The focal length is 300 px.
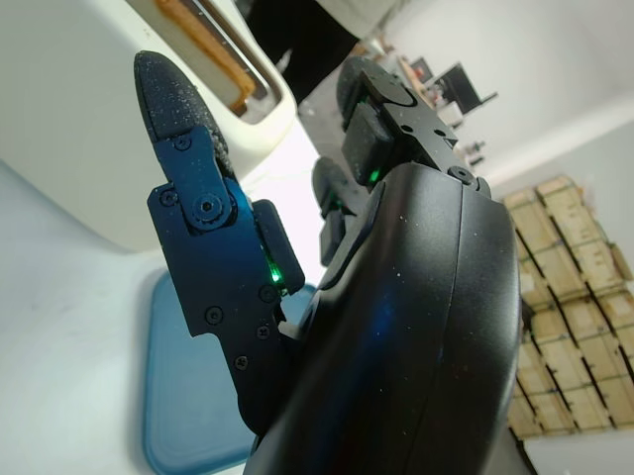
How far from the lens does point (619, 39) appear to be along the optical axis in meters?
2.684

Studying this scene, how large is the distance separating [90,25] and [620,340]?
13.374 ft

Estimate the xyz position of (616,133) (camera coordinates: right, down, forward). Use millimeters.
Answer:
(3134, -1007, 2902)

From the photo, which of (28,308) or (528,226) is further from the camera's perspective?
(528,226)

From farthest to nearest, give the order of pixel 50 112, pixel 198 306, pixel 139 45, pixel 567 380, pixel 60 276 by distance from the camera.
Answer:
1. pixel 567 380
2. pixel 60 276
3. pixel 50 112
4. pixel 139 45
5. pixel 198 306

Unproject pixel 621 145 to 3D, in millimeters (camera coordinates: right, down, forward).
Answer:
(3202, -882, 2916)

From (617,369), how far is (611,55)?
9.944 feet

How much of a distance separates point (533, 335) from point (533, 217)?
1.293 metres

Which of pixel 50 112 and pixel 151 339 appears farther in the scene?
pixel 151 339

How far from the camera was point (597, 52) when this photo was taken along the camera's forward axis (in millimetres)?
2807

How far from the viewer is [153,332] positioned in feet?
0.793

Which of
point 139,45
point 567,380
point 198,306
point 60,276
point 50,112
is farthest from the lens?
point 567,380

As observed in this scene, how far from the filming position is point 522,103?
3214mm

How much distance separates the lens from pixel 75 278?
0.738 feet

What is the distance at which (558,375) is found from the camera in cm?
294.9

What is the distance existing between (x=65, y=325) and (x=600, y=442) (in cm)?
462.2

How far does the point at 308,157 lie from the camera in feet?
1.836

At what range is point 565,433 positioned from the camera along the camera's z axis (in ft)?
10.024

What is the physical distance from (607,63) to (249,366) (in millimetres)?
4388

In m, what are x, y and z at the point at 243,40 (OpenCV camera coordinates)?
(-0.049, -0.151, 0.232)

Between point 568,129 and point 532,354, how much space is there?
2404mm

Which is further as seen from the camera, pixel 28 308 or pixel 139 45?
pixel 28 308

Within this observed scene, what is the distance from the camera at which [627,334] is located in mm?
2627
